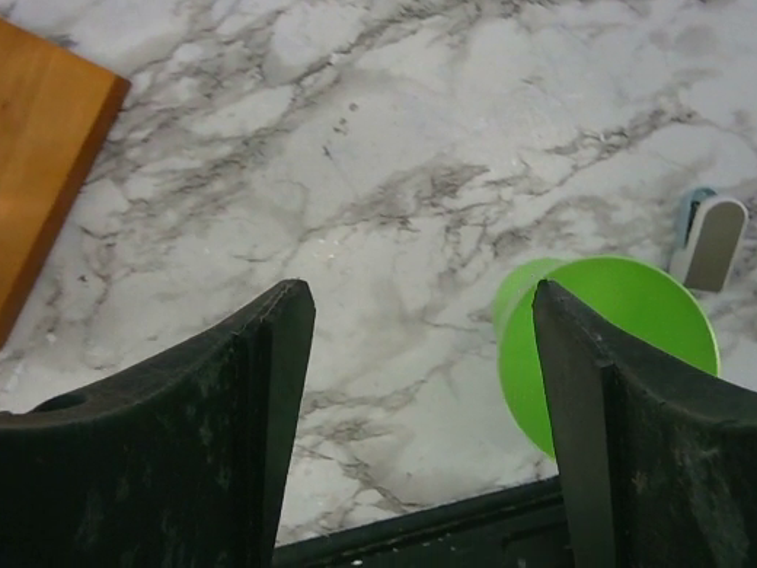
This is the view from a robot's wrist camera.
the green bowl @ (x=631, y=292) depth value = 8.8 inches
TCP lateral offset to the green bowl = 3.2 inches right
